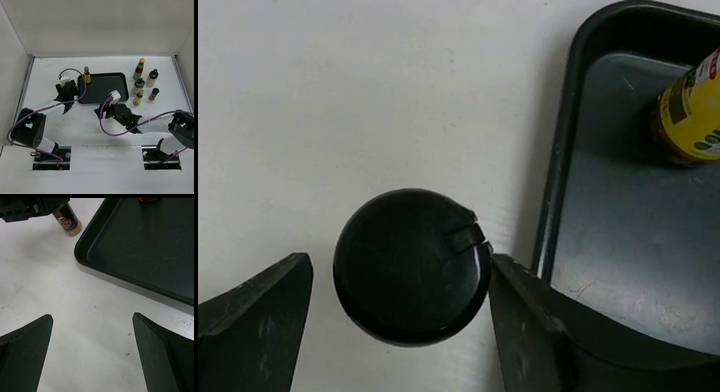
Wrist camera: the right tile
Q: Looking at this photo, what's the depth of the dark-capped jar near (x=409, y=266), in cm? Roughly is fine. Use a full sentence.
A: Looking through the camera, the dark-capped jar near (x=409, y=266) is about 12 cm away.
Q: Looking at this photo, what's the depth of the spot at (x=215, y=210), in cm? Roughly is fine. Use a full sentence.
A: Looking through the camera, the spot at (x=215, y=210) is about 22 cm away.
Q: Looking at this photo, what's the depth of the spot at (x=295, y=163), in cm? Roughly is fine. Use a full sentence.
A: Looking through the camera, the spot at (x=295, y=163) is about 23 cm away.
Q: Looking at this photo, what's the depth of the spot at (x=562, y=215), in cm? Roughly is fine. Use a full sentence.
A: Looking through the camera, the spot at (x=562, y=215) is about 24 cm away.
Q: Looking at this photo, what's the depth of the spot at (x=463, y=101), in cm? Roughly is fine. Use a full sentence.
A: Looking through the camera, the spot at (x=463, y=101) is about 25 cm away.
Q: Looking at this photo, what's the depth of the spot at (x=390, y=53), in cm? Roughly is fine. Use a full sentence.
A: Looking through the camera, the spot at (x=390, y=53) is about 25 cm away.
